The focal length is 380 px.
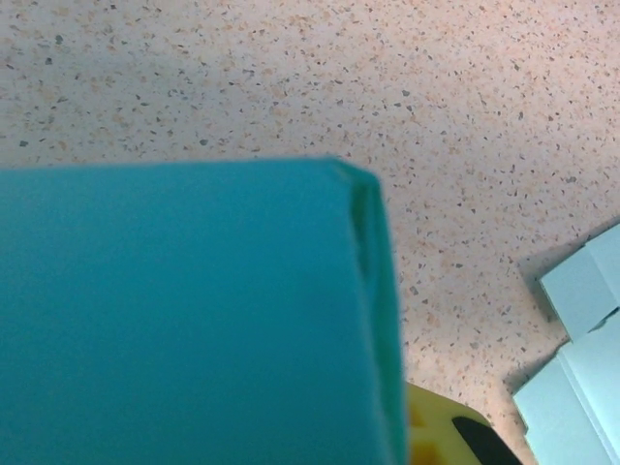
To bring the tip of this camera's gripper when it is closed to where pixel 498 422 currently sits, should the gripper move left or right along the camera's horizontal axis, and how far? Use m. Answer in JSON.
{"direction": "right", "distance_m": 0.087}

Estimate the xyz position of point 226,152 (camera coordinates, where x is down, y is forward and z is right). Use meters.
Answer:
(-0.039, 0.177, -0.040)

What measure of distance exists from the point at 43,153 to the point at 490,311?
8.63 inches

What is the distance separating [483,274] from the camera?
7.57 inches

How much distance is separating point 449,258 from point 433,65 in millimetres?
110

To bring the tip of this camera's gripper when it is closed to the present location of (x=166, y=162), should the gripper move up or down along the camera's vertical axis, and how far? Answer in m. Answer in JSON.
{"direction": "up", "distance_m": 0.068}

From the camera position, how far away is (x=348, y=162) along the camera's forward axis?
7.42 inches

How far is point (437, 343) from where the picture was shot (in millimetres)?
180

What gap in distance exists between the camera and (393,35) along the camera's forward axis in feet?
0.69

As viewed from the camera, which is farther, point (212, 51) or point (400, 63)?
point (400, 63)

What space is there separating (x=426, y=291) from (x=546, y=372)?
0.239 feet

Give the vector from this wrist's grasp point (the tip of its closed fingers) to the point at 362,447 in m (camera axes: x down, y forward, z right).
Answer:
(-0.002, -0.034, 0.007)

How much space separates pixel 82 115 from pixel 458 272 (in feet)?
0.63

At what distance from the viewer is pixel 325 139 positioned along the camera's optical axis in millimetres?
189

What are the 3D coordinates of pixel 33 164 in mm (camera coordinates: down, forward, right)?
(-31, 159, -118)

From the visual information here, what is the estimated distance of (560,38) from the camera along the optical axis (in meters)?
0.24

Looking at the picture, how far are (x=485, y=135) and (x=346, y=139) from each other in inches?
3.23

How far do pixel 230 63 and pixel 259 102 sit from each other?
0.03m

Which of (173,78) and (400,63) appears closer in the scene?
(173,78)

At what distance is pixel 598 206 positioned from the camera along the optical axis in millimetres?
216

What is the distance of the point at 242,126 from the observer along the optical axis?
18.2cm

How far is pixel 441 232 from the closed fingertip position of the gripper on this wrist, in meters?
0.12

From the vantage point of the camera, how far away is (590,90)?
0.766 feet

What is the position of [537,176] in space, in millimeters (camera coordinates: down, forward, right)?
(-34, 212, 127)
